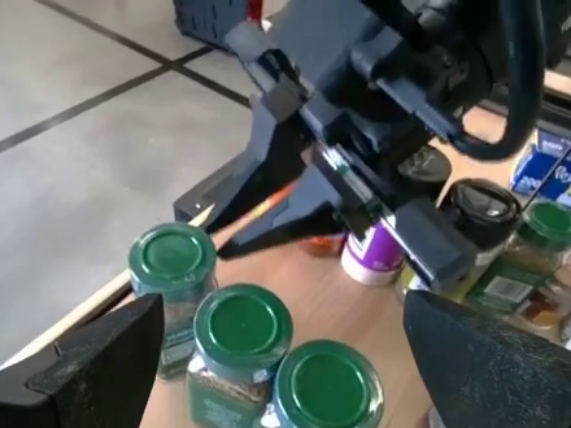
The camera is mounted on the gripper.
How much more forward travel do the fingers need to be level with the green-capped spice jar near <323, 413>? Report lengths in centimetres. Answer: Approximately 3.4 centimetres.
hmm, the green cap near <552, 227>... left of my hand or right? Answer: Going by the photo, right.
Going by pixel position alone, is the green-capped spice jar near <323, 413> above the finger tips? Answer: No.
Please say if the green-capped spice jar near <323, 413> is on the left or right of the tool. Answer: Right for the green-capped spice jar near <323, 413>.
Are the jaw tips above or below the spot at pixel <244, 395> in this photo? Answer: The jaw tips appear above the spot at pixel <244, 395> in the photo.
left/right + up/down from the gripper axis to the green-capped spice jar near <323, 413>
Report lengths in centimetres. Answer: Move the gripper 2.2 centimetres right and 6.6 centimetres down.
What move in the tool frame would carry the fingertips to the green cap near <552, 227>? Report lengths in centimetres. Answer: Measured from the fingertips in the tool frame, the green cap near <552, 227> lies 21.6 centimetres right, 4.2 centimetres down and 19.2 centimetres forward.
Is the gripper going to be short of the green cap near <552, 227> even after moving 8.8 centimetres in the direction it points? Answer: yes
